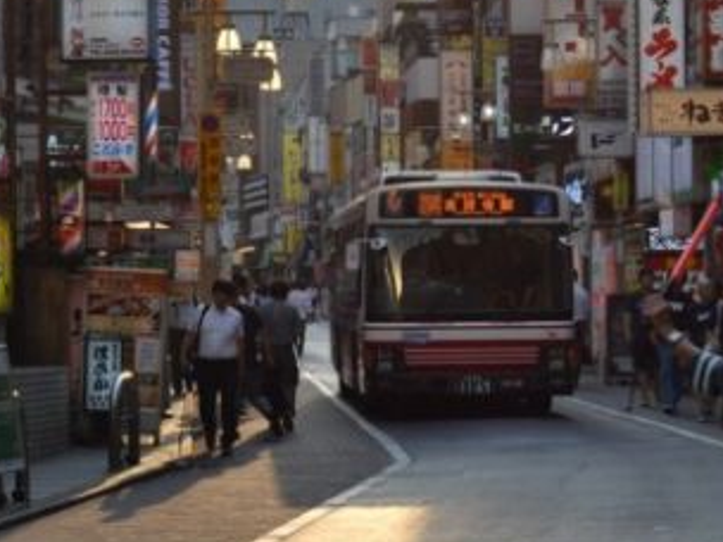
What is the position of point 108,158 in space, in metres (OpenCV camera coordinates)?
(-3.48, -1.55, 34.67)

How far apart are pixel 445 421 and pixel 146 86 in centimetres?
842

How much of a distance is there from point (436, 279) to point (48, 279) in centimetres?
571

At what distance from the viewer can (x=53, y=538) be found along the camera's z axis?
59.7 ft

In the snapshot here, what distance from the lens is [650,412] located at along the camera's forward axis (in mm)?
34876

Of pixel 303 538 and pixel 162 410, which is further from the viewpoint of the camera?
pixel 162 410

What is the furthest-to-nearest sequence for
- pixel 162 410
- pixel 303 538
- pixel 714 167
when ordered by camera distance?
pixel 714 167 → pixel 162 410 → pixel 303 538

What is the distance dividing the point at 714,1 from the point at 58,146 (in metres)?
15.7

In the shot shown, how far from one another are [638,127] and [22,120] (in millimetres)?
18376

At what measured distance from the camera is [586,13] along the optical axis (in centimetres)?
6214

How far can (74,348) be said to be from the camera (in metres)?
27.5

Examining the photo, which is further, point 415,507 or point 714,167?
point 714,167

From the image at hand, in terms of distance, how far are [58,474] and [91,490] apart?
214cm

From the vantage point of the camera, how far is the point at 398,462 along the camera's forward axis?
25083 millimetres

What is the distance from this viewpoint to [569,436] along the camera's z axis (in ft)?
93.7

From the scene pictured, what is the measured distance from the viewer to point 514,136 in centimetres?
7594

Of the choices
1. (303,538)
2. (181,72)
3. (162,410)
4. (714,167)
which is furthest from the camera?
(714,167)

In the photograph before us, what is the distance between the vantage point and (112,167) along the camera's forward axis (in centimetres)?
3470

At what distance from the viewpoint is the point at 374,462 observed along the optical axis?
2548cm

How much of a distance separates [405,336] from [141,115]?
5784 millimetres

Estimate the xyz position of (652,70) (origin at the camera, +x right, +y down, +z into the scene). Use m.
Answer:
(5.74, -3.96, 49.24)

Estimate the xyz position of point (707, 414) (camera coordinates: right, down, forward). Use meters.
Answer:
(4.48, 1.86, 32.32)
